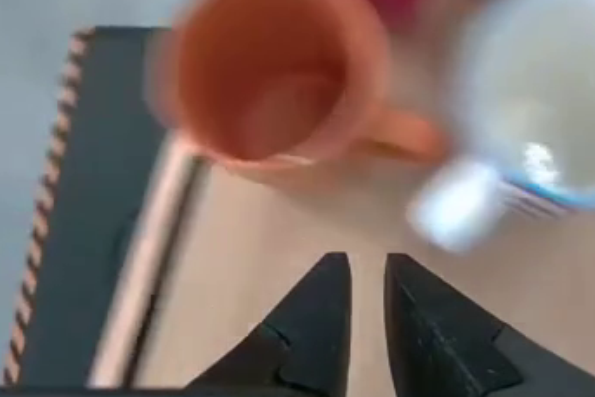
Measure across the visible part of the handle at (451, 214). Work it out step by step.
Real span ~ 3.4 cm
Endpoints: (430, 240), (491, 167)
Apparent span = sqrt((491 - 430)**2 + (240 - 167)**2) = 95 px
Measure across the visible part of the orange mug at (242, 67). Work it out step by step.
Real span ~ 9.2 cm
Endpoints: (159, 71), (389, 61)
Apparent span = sqrt((389 - 159)**2 + (71 - 61)**2) = 230 px
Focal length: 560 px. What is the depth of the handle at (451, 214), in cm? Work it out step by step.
Distance from the camera = focal length * real span / apparent span = 560 * 3.4 / 95 = 20.0 cm
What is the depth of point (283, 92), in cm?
30.4
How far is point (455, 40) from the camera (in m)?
0.31
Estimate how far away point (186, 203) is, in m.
0.33
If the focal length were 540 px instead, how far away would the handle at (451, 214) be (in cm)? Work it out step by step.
Distance from the camera = focal length * real span / apparent span = 540 * 3.4 / 95 = 19.3 cm
